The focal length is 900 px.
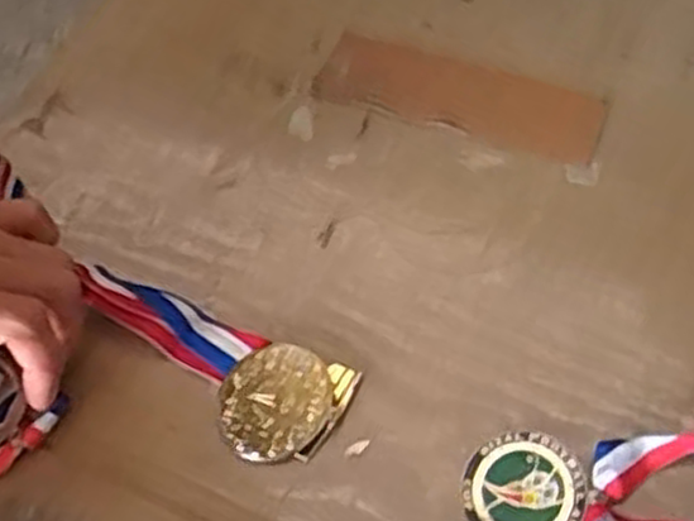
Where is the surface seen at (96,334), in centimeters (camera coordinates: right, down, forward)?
(-11.6, 3.2, 43.5)

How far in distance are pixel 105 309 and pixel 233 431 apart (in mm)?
85

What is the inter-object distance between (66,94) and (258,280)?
0.551 feet

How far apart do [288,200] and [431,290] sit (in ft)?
0.302

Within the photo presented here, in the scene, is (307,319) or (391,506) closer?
(391,506)

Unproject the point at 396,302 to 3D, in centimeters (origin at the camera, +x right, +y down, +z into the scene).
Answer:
(2.6, 2.0, 46.4)

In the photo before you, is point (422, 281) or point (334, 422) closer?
point (334, 422)

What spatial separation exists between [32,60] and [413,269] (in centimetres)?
147.2

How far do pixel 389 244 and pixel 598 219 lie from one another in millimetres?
107

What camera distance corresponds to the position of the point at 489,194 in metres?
0.459

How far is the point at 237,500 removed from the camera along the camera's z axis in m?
0.391

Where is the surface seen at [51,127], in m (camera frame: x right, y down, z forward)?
(-0.167, -0.077, 0.516)

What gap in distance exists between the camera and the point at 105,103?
52.3cm

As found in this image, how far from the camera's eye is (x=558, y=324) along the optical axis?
17.08 inches

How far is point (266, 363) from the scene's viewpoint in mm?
416

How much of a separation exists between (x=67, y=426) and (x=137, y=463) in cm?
3.7

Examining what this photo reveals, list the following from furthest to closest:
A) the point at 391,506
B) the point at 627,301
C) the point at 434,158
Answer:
the point at 434,158
the point at 627,301
the point at 391,506

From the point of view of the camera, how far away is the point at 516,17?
0.511 metres

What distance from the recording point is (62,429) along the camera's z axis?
414 mm

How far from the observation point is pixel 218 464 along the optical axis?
0.399m

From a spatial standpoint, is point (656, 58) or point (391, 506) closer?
point (391, 506)

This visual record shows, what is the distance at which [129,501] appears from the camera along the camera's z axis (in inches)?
15.59

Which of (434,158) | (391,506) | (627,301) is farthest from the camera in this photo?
(434,158)
